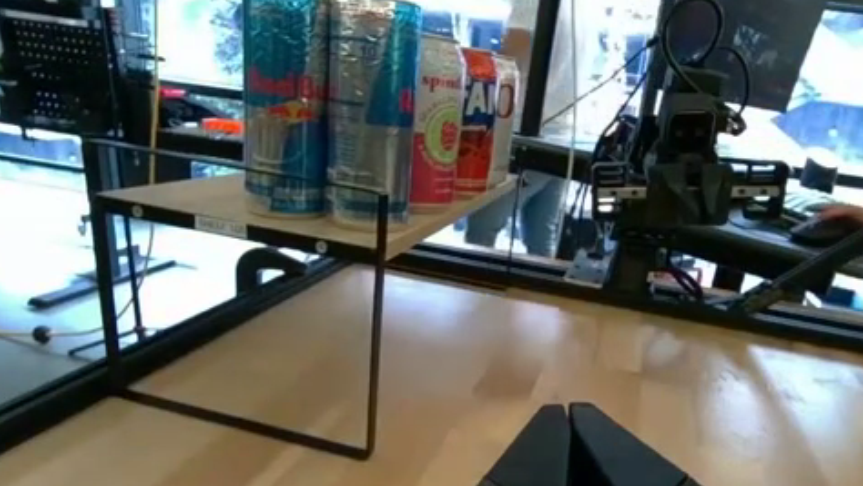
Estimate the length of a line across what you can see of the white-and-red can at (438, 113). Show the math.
True size ≈ 11.8 cm
Edge pixels: (431, 209), (444, 37)
Size in the image = √((444 − 431)² + (209 − 37)²) = 172 px
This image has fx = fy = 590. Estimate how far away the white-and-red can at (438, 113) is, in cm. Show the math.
Distance = focal length × true size / size in the image = 590 × 11.8 / 172 = 40.5 cm
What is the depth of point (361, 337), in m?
0.573
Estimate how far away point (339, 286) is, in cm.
69.6
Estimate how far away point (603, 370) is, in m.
0.572
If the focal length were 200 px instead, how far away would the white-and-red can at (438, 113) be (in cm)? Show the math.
Distance = focal length × true size / size in the image = 200 × 11.8 / 172 = 13.7 cm
